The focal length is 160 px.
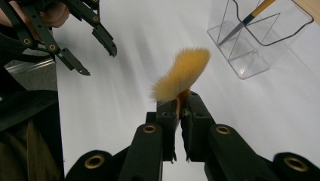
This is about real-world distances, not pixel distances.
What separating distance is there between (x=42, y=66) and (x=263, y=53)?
135.8cm

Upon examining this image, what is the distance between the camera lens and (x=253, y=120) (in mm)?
246

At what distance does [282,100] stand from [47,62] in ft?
4.511

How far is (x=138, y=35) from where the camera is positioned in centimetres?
34.7

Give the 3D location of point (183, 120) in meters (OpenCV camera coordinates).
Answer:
(0.013, 0.016, 0.090)

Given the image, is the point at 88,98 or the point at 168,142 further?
the point at 88,98

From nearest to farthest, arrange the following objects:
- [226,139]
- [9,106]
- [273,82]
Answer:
[226,139], [273,82], [9,106]

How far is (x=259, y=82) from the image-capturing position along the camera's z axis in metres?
0.271

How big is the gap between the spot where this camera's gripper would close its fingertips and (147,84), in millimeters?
187

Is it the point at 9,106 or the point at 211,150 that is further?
the point at 9,106

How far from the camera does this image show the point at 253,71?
0.854 ft

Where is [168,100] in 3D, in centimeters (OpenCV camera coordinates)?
(0.5, 0.5, 8.8)

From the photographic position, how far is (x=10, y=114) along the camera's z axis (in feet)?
1.196

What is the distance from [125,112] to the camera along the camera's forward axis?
0.910 ft

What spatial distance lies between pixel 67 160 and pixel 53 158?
0.448 ft

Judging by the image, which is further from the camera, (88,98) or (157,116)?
(88,98)

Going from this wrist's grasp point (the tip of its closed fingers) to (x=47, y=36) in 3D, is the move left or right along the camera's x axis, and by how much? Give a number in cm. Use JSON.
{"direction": "left", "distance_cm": 13.3}

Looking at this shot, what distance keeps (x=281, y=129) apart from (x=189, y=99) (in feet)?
0.727

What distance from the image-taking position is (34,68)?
115.9 centimetres

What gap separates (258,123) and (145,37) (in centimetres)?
25.9

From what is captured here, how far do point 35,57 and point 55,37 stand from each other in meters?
1.010

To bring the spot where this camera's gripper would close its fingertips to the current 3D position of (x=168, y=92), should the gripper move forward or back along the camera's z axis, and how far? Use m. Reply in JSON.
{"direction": "back", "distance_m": 0.025}

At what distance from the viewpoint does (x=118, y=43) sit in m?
0.345

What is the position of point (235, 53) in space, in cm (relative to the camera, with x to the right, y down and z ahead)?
(12.1, -5.9, 26.1)

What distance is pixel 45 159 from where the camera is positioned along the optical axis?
0.344 meters

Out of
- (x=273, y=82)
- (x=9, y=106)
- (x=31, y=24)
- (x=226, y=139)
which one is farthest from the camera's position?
(x=9, y=106)

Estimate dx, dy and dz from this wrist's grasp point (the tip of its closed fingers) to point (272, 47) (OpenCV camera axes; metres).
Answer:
(0.134, -0.061, 0.093)
